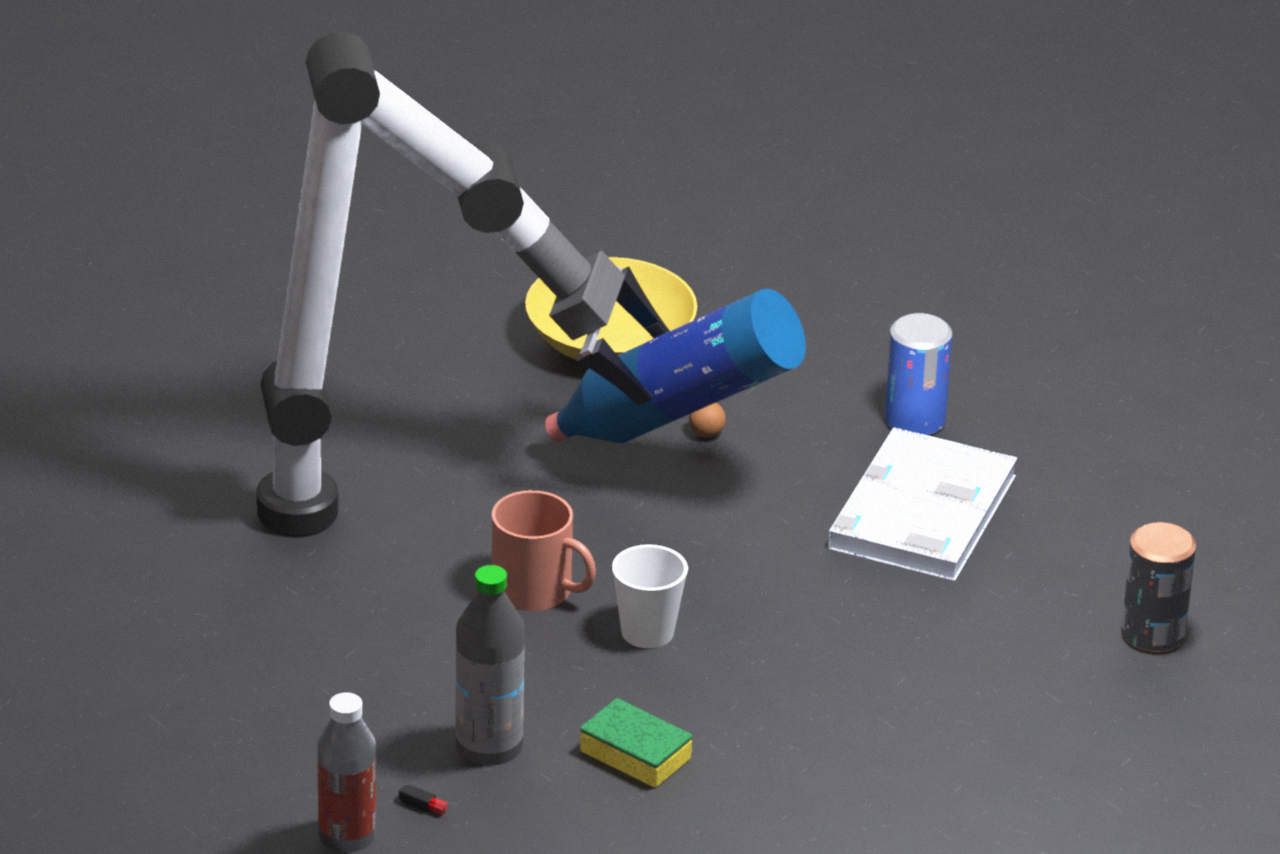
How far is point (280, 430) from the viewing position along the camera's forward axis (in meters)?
5.003

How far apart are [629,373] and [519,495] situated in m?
0.173

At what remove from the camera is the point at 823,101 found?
5825mm

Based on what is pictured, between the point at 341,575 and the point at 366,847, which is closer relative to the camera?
the point at 366,847

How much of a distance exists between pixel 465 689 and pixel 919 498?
63.2 centimetres

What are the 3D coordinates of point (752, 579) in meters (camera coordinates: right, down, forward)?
(0.117, 0.158, 5.040)

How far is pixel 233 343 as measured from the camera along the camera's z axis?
5.370 meters

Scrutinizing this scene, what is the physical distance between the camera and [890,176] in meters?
5.691

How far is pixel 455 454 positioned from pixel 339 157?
0.485 meters

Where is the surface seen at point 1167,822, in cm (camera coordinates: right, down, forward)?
(51.4, 38.6, 473.5)

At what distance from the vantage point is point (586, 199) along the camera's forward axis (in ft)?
18.477

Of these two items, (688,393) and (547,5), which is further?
(547,5)

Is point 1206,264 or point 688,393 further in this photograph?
point 1206,264

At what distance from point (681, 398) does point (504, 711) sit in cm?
46.7

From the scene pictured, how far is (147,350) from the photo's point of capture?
5354mm

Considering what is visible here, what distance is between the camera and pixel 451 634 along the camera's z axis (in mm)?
4950

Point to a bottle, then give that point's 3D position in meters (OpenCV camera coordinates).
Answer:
(688, 370), at (0.050, -0.058, 5.026)

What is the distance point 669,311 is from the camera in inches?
212.87
